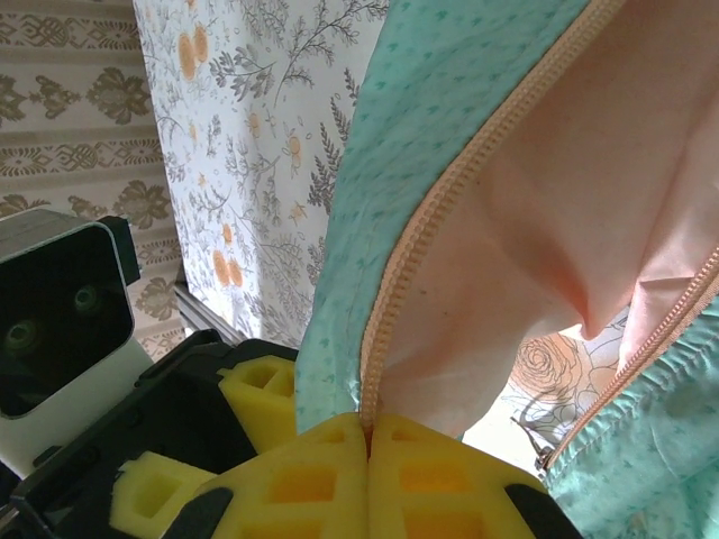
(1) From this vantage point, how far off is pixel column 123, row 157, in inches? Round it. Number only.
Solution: 23
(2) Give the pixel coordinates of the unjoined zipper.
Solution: column 446, row 208
